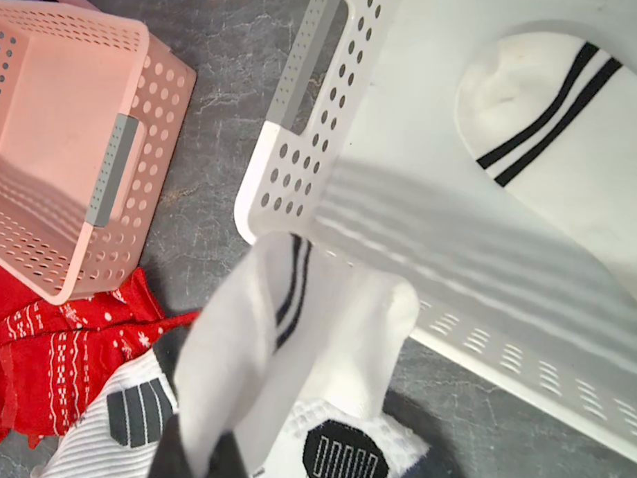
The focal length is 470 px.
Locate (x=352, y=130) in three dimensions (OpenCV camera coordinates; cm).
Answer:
(2.0, -7.0, 33.2)

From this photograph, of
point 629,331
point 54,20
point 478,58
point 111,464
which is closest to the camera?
point 629,331

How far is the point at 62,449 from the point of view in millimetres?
336

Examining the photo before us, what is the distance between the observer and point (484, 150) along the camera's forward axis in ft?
0.991

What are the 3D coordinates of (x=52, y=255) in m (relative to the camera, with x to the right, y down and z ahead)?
(-0.243, 0.017, 0.389)

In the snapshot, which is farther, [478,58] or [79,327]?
[79,327]

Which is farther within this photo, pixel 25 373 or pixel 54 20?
pixel 25 373

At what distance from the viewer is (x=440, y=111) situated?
31.4 cm

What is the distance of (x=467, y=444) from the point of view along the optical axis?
30.8cm

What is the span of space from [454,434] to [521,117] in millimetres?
171

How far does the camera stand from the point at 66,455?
1.073 ft

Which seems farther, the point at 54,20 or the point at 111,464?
the point at 54,20

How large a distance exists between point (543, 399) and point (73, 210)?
1.257ft

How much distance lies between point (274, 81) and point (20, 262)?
0.830 ft

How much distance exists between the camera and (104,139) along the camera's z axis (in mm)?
403

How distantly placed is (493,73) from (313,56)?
107mm

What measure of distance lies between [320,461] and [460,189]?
6.89 inches

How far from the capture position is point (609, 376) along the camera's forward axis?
11.25 inches

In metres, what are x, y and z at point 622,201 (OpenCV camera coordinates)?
(0.143, -0.020, 0.281)

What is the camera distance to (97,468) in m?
0.331

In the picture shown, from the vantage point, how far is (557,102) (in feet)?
0.950

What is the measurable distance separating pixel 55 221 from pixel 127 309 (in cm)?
13.3

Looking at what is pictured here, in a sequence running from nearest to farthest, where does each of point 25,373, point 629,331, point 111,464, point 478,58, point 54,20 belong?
point 629,331
point 478,58
point 111,464
point 54,20
point 25,373
